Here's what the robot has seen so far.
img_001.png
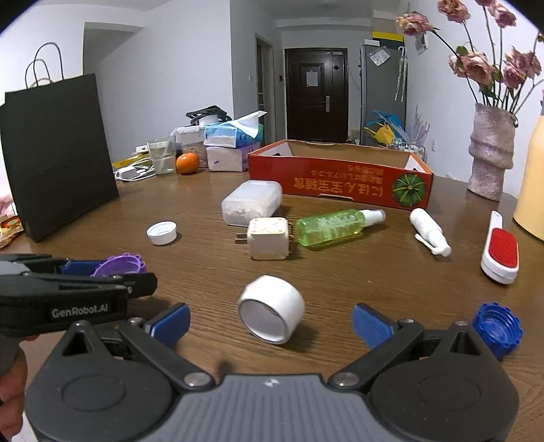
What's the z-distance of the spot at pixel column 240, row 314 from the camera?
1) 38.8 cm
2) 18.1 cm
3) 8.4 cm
2
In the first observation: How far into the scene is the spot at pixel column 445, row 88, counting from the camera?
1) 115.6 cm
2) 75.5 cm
1
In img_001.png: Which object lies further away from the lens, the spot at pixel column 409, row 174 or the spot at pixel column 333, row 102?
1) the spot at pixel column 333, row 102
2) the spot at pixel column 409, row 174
1
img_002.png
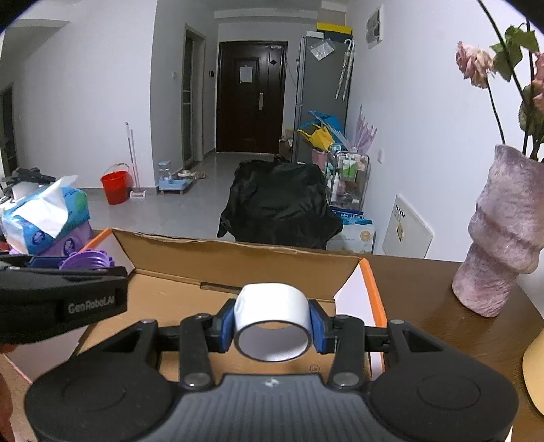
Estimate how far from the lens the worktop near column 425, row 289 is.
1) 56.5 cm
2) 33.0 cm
2
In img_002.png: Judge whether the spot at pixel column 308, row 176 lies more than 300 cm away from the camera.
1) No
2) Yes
1
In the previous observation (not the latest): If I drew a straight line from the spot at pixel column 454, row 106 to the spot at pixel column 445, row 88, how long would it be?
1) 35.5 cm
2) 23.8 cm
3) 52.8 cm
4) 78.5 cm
2
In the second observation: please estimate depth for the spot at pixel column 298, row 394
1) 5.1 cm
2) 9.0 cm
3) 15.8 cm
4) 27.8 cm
1
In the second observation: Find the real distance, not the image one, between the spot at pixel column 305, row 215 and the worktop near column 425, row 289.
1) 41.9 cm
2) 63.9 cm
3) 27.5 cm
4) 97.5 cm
4
